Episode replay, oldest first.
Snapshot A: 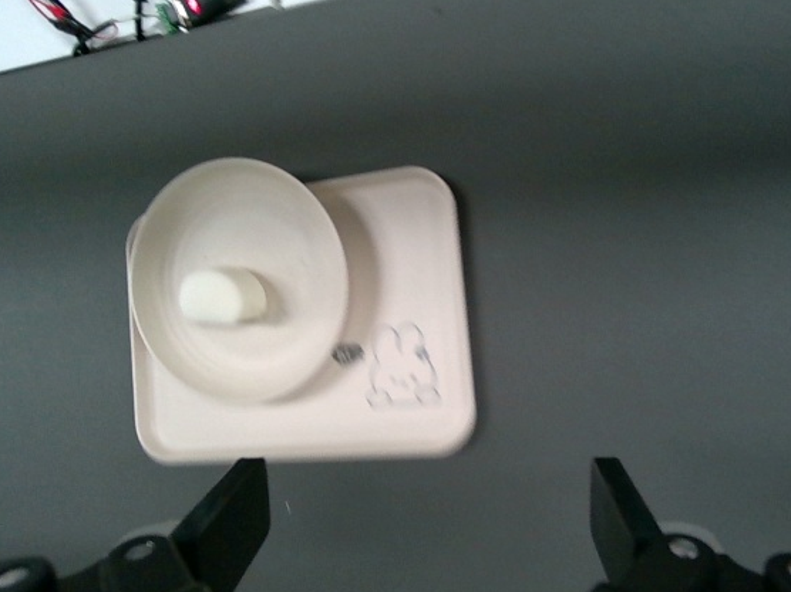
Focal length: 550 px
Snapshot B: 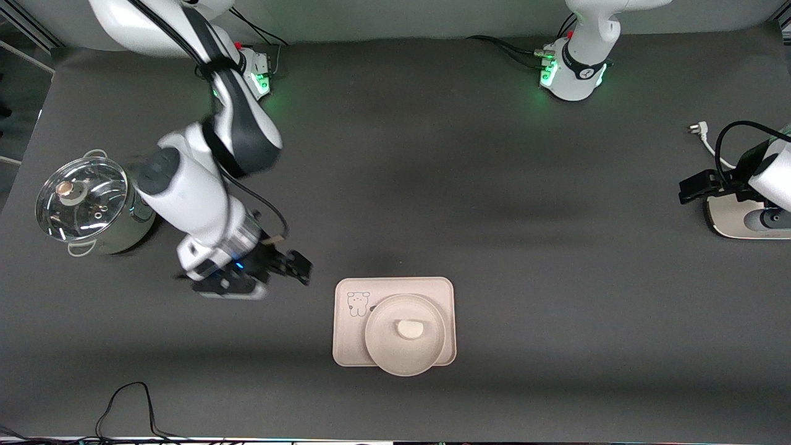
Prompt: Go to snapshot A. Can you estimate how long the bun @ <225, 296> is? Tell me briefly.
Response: Best guess, 65 mm.

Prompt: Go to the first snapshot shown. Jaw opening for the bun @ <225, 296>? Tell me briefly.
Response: Looks like 43 mm.

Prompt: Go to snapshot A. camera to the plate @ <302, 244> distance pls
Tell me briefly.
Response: Maybe 464 mm.

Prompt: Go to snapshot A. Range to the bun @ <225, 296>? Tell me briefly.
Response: 427 mm.

